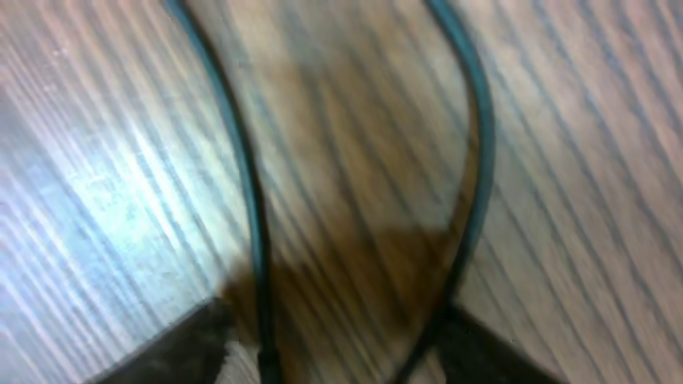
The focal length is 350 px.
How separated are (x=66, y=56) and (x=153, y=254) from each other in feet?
0.179

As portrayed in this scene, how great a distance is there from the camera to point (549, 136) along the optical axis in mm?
87

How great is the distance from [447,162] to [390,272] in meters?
0.033

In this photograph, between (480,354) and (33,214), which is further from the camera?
(33,214)

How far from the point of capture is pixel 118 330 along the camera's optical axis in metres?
0.100

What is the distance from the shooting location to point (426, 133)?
0.088m

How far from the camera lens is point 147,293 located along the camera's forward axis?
98 mm

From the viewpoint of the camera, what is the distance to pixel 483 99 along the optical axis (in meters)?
0.085

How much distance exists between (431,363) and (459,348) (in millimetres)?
29

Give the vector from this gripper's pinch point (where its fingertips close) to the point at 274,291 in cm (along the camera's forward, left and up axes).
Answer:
(0.2, 1.8, 0.6)

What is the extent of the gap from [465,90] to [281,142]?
4.8cm

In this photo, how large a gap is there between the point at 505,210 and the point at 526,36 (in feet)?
0.142

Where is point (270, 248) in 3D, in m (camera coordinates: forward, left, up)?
(0.094, 0.019, -0.016)

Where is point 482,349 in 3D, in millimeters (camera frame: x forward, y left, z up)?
(66, -28, -31)

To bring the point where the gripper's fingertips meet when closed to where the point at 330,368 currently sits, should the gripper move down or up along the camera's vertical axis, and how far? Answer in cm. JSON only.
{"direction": "down", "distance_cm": 1.8}

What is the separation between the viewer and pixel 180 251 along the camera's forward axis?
0.095m

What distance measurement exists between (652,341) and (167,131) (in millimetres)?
147

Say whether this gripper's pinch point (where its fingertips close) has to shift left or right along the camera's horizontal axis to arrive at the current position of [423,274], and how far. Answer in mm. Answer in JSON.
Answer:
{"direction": "right", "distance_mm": 23}

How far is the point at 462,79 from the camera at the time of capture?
3.35 inches

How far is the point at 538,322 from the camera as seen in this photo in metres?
0.098

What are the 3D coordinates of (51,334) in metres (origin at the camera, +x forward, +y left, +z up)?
(0.101, 0.084, -0.042)

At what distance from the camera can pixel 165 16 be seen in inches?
3.27

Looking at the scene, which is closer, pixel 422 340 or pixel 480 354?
pixel 480 354

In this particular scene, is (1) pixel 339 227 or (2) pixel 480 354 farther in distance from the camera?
(1) pixel 339 227

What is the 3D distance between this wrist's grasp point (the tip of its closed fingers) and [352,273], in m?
0.013
